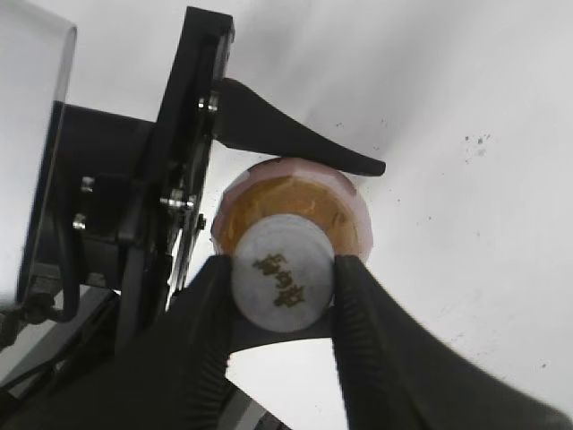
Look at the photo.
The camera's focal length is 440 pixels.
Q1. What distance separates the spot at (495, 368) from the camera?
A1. 13.1 in

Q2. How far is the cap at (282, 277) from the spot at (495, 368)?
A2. 11.8 in

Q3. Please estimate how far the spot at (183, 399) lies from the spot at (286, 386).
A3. 12.1 in

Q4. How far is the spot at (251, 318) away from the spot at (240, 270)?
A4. 0.5 in

